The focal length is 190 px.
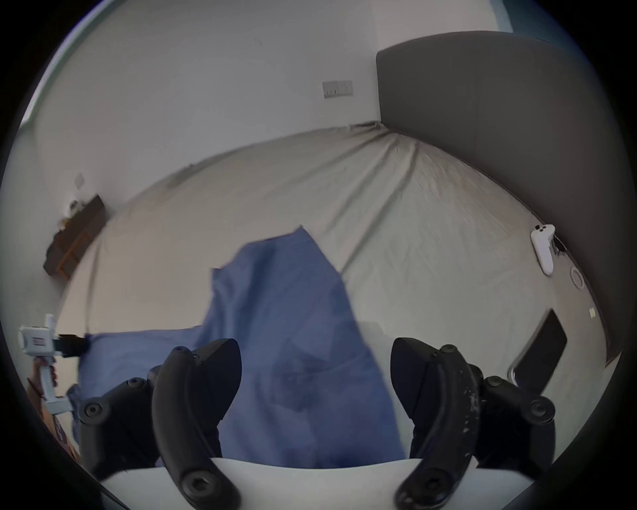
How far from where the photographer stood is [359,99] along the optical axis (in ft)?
2.798

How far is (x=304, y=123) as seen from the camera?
0.931 meters

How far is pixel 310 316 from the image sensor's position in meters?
0.210

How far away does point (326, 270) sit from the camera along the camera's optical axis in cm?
25.1

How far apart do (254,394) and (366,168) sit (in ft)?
1.727

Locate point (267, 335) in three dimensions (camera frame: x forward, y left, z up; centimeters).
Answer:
(20.1, 6.0, -9.2)

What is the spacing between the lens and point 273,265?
0.875 ft

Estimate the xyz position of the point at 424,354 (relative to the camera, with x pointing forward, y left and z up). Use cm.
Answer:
(7.0, -4.9, -4.5)

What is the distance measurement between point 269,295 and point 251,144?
1070 mm

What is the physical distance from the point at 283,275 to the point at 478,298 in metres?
0.270

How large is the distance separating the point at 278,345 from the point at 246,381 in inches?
2.19

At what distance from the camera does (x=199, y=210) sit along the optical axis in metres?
0.449

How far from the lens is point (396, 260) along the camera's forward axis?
0.817 feet

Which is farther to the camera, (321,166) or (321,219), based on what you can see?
(321,166)

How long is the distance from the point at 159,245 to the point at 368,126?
113.2 centimetres

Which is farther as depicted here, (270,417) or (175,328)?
(175,328)

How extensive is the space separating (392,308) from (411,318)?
0.082 feet

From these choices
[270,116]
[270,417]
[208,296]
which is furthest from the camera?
[270,116]

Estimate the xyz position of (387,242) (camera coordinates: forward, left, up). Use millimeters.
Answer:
(275, -105, 20)

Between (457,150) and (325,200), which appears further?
(457,150)

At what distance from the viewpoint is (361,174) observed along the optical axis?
0.439m

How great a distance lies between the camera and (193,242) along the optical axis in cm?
34.7

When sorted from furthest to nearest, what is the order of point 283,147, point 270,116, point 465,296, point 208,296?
point 270,116, point 283,147, point 208,296, point 465,296
